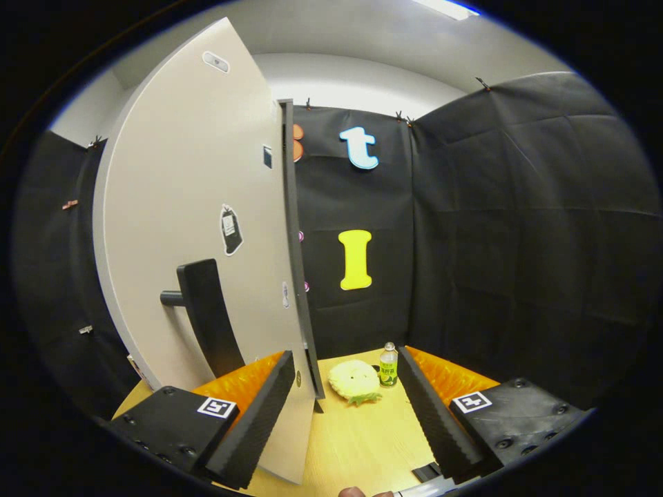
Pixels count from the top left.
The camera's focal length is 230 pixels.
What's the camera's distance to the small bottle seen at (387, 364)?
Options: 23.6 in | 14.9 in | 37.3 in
23.6 in
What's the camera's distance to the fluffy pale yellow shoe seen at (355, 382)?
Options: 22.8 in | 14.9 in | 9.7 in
22.8 in
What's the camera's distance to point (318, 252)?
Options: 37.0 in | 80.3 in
37.0 in
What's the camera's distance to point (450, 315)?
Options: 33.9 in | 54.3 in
33.9 in
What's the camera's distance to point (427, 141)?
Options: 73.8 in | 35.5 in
35.5 in
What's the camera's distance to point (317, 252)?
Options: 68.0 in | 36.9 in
36.9 in
